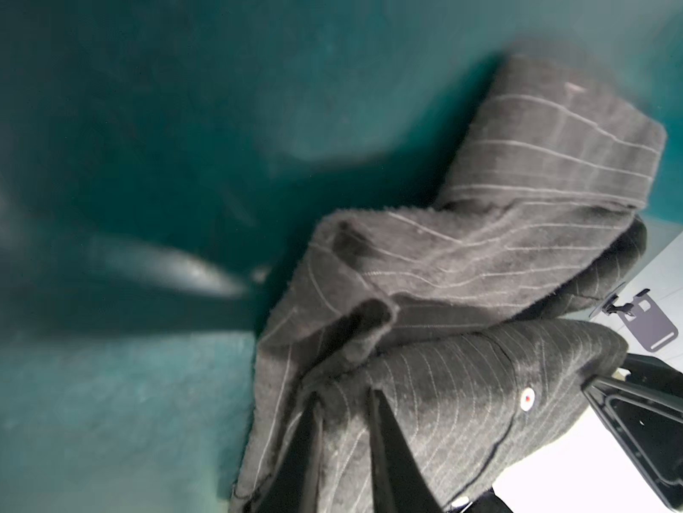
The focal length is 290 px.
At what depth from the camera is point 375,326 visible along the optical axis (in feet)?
0.306

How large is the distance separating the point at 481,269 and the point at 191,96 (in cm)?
11.5

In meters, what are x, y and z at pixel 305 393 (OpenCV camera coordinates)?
(-0.013, 0.046, 0.104)

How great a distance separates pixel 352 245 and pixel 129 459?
0.102 m

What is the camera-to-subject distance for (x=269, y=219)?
0.230ft

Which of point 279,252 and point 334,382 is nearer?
point 279,252

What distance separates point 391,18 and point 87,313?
3.35 inches

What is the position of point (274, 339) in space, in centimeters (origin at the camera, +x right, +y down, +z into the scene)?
(-2.1, 2.5, 9.2)

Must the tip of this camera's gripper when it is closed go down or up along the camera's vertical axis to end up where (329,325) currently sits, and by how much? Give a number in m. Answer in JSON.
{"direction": "up", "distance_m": 0.027}

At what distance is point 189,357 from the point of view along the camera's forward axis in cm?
8.5

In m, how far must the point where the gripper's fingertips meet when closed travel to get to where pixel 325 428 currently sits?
0.007

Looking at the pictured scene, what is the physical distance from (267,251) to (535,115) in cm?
7.9

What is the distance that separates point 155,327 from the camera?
73 mm

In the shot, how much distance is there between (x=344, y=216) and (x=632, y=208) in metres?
0.160

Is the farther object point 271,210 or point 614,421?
point 614,421

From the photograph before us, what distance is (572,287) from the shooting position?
191 millimetres

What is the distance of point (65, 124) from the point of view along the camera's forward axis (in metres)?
0.043

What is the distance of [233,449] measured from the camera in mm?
132

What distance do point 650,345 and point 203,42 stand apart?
67.9 cm

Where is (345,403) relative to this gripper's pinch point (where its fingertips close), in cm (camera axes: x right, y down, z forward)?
(0.0, -0.3, 0.2)

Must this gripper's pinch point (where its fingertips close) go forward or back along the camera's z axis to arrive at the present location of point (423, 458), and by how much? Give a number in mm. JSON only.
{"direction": "forward", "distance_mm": 33}

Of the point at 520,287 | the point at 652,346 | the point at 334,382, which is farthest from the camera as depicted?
the point at 652,346

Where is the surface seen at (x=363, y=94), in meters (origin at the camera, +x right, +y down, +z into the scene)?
(0.005, -0.034, 0.063)

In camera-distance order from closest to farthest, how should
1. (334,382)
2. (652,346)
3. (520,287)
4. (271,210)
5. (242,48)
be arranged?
(242,48)
(271,210)
(334,382)
(520,287)
(652,346)

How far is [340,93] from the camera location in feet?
0.198

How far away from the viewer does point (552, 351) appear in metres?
0.168

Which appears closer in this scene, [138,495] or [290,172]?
[290,172]
